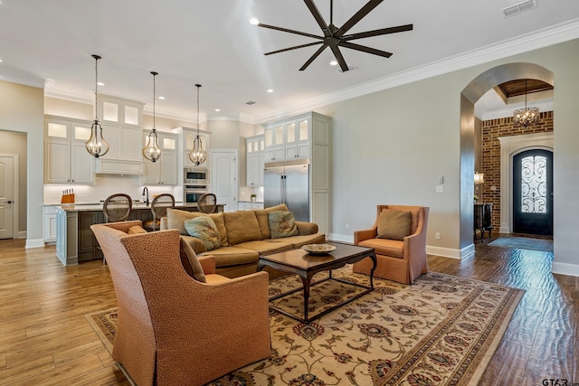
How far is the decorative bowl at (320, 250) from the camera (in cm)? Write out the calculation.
Endpoints: (302, 248), (336, 248)
Real size ≈ 34.0 cm
Size in pixels = 336 - 302 = 34 px
Focal length ≈ 290 px
Depth = focal length · real size / size in pixels = 290 · 34.0 / 34 = 290.0 cm
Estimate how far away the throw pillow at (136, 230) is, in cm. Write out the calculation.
Endpoints: (127, 233), (146, 231)
Real size ≈ 12.6 cm
Size in pixels = √((146 - 127)² + (233 - 231)²) = 19 px
Depth = focal length · real size / size in pixels = 290 · 12.6 / 19 = 192.3 cm
